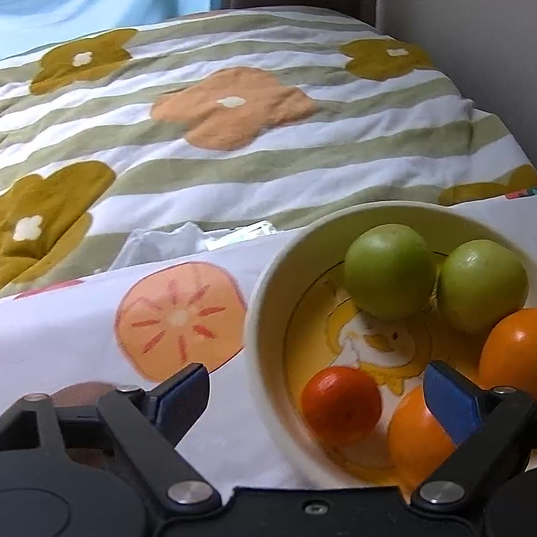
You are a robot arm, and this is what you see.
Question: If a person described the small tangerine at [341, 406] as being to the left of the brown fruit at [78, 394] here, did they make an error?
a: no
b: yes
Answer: b

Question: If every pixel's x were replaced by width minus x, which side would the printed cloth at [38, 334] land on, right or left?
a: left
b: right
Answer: b

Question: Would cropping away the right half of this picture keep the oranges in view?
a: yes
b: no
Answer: b

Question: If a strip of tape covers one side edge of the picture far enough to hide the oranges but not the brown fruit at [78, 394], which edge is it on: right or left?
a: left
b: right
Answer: b

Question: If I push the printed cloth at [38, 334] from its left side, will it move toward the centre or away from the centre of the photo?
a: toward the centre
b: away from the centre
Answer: a

